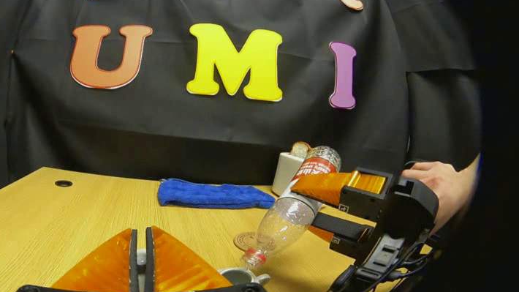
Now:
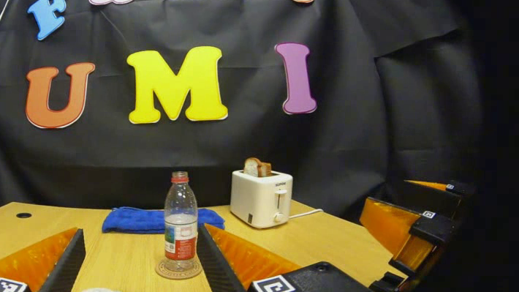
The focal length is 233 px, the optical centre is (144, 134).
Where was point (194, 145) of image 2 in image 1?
[248, 122]
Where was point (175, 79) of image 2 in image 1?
[236, 55]
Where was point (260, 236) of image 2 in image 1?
hidden
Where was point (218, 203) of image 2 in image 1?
[260, 182]
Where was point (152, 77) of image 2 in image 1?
[214, 49]
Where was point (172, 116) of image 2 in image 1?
[231, 91]
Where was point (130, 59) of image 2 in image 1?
[193, 29]
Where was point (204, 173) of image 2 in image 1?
[252, 151]
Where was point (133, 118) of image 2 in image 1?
[190, 87]
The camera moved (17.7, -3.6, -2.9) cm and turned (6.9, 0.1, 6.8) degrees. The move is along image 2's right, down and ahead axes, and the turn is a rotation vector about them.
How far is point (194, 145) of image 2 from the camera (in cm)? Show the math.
In image 1: (248, 122)
Lens distortion: too large to triangulate
Depth ≈ 74.4 cm
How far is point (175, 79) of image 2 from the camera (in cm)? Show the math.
In image 1: (236, 55)
Lens distortion: too large to triangulate
Depth ≈ 78.5 cm
